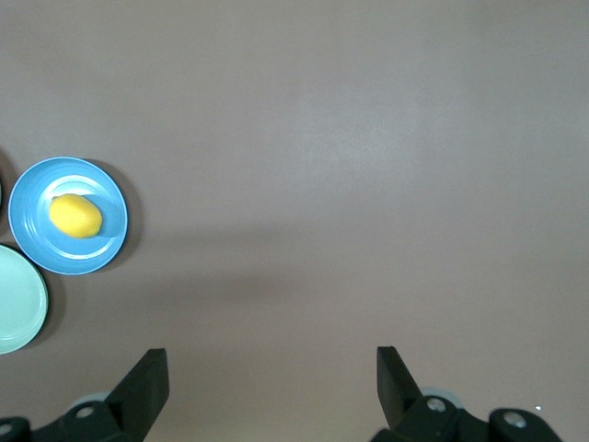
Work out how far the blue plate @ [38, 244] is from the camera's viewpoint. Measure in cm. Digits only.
59
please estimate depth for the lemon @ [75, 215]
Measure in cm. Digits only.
55
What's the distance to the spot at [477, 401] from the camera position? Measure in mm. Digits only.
646
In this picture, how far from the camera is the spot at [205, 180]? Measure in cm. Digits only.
60
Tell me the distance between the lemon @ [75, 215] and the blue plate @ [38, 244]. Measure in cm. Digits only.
12
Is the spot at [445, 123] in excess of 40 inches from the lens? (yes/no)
No.
